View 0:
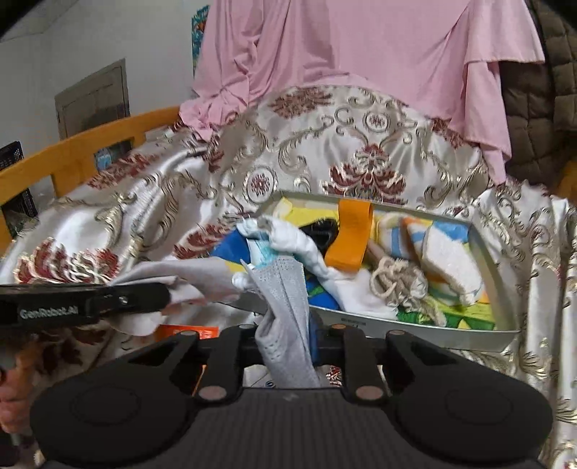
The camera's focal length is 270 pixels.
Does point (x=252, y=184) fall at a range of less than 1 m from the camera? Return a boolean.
True
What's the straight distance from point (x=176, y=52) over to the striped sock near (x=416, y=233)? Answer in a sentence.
Measured point to point, point (x=176, y=52) and the striped sock near (x=416, y=233) are 1.345 m apart.
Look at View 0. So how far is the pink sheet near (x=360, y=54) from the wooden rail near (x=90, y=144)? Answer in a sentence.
The pink sheet near (x=360, y=54) and the wooden rail near (x=90, y=144) sit about 0.868 m from each other.
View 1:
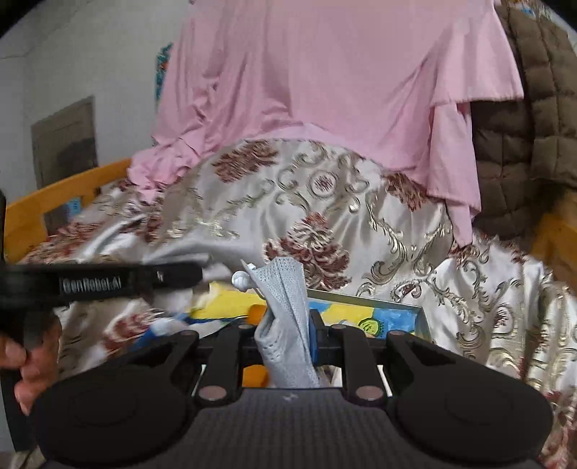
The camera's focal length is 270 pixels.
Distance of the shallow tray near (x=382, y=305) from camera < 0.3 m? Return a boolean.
False
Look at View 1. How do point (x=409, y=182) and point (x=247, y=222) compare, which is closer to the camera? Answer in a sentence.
Of the two, point (x=409, y=182) and point (x=247, y=222), the one nearest the camera is point (x=247, y=222).
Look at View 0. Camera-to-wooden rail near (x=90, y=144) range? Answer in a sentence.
Measured from the camera, the wooden rail near (x=90, y=144) is 0.449 m away.
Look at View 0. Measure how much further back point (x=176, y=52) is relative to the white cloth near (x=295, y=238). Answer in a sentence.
The depth offset of point (x=176, y=52) relative to the white cloth near (x=295, y=238) is 0.660 m.
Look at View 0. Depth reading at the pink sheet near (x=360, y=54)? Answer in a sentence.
As far as I can tell, the pink sheet near (x=360, y=54) is 0.722 m from the camera.
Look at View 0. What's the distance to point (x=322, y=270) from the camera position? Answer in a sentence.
Looking through the camera, point (x=322, y=270) is about 0.294 m away.
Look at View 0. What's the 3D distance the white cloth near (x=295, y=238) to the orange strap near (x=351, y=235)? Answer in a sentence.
The white cloth near (x=295, y=238) and the orange strap near (x=351, y=235) sit about 0.074 m from each other.
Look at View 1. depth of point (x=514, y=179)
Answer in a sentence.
The distance between the lens and point (x=514, y=179) is 0.427 m.
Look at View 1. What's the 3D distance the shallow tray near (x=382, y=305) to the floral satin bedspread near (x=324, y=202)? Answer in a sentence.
As the crow flies, the shallow tray near (x=382, y=305) to the floral satin bedspread near (x=324, y=202) is 0.224 m.
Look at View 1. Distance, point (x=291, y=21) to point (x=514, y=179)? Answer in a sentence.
Taking depth into account, point (x=291, y=21) and point (x=514, y=179) are 0.858 m apart.
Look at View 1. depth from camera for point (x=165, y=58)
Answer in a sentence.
The range from the camera to point (x=165, y=58) is 0.870 m.
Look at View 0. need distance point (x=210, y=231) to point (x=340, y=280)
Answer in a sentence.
Point (x=210, y=231) and point (x=340, y=280) are 0.216 m apart.
